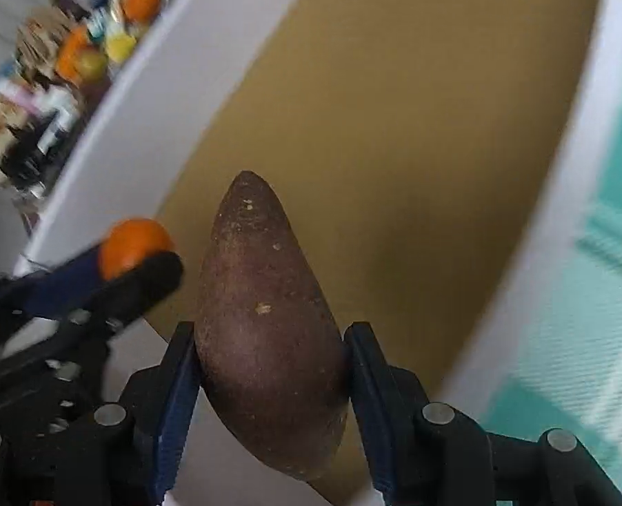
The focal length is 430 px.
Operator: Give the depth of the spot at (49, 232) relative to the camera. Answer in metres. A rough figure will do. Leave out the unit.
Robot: 0.29
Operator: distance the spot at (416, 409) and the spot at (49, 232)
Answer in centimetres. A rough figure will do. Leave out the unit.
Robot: 31
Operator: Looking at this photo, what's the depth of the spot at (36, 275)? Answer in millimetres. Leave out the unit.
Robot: 158
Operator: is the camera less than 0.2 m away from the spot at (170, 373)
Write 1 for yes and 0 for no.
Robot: 1
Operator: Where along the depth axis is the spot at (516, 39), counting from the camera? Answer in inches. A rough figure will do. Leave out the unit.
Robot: 9
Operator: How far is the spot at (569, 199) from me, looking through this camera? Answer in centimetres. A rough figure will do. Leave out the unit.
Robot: 12
